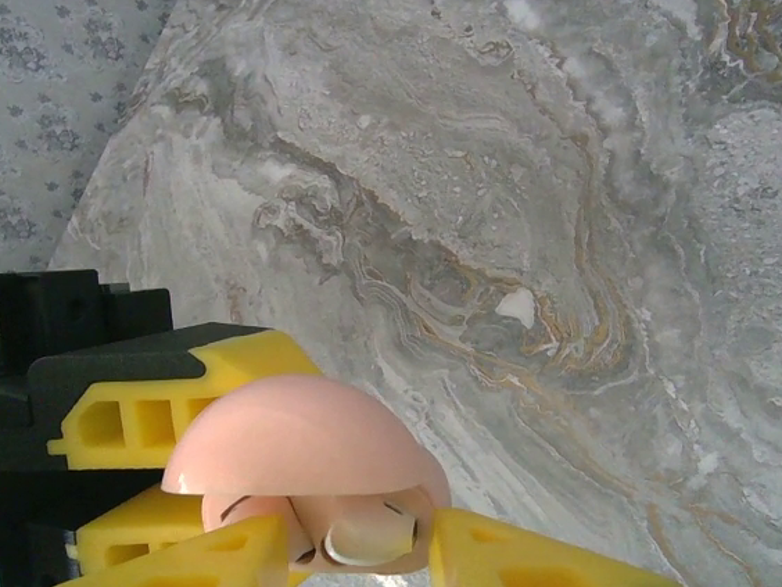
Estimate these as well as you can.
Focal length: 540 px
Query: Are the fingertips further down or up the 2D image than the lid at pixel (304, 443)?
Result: down
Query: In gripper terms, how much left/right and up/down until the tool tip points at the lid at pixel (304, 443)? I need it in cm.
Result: left: 0.8 centimetres / up: 2.1 centimetres
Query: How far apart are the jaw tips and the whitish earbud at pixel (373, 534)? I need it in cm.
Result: around 0.3 centimetres
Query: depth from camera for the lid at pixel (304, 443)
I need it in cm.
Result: around 8.3 centimetres
